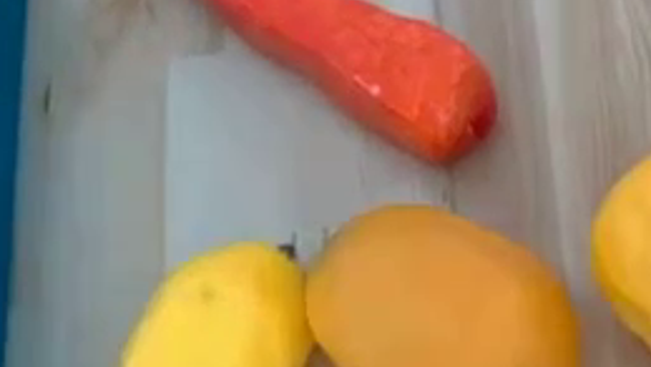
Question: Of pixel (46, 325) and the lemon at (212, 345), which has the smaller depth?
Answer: The lemon at (212, 345).

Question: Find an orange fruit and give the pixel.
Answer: (448, 312)

